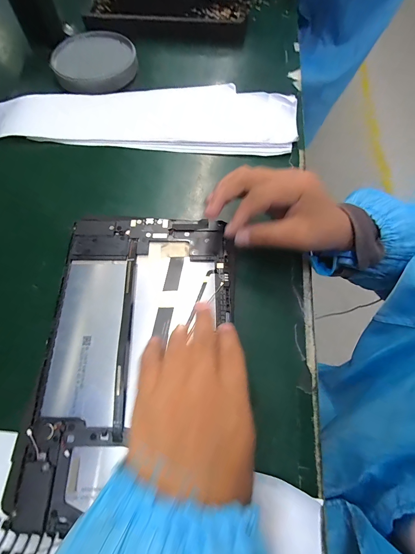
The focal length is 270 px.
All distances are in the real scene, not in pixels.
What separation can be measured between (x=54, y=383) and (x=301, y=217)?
0.228 meters

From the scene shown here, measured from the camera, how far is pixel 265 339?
0.232 m

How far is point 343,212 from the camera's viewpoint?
0.762 feet

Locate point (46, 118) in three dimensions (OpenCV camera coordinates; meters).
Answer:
(-0.212, -0.207, 0.355)

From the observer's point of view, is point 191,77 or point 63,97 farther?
point 191,77

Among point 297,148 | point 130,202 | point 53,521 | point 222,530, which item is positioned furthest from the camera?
point 297,148

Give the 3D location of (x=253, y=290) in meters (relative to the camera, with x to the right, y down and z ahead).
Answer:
(0.042, 0.013, 0.249)

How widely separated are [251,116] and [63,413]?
38.7 cm

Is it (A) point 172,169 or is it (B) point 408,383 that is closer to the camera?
(B) point 408,383

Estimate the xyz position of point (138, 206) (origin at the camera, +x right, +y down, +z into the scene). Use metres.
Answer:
(-0.075, -0.076, 0.292)

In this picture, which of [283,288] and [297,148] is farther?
[297,148]

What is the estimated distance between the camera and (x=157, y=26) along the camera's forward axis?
41.2cm

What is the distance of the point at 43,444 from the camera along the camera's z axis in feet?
0.591

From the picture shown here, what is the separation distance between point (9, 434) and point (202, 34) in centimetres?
53.4

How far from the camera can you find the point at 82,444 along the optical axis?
0.599ft

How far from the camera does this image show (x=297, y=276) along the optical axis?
0.851 ft

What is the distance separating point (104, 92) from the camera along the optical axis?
35.3 centimetres

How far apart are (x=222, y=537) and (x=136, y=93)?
43.2 centimetres

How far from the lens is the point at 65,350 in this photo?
0.209m

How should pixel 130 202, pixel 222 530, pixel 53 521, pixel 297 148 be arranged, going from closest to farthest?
pixel 222 530
pixel 53 521
pixel 130 202
pixel 297 148

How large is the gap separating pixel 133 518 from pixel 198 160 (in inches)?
12.55

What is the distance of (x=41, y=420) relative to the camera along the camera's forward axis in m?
0.186

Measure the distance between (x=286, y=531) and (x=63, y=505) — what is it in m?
0.153
